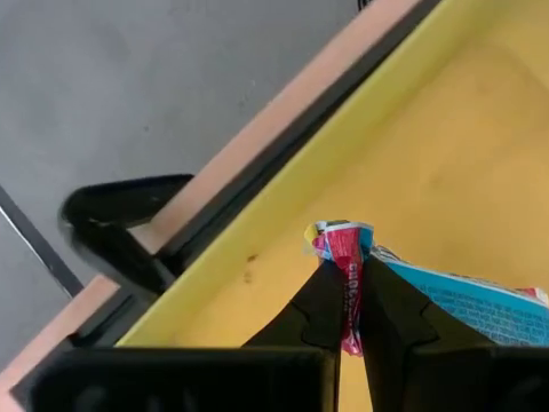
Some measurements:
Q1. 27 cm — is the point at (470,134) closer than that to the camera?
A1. yep

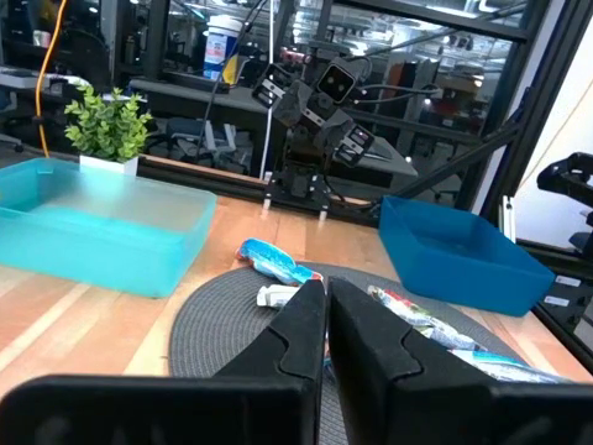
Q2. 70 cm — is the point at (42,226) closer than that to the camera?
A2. yep

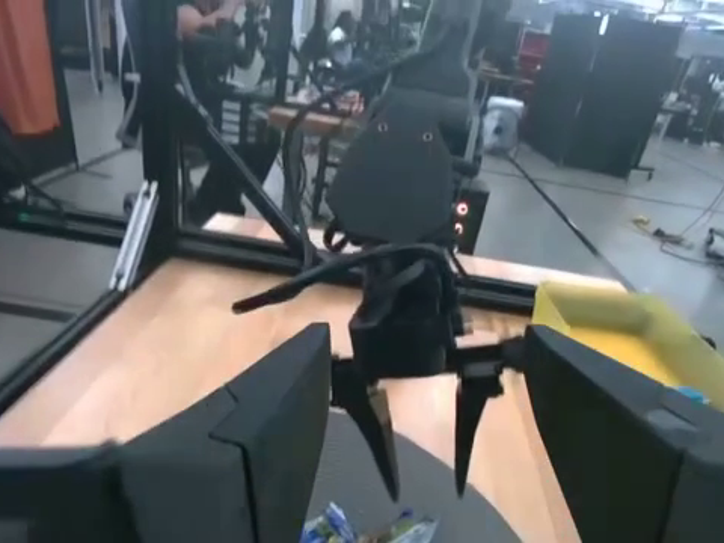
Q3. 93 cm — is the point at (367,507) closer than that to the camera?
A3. yep

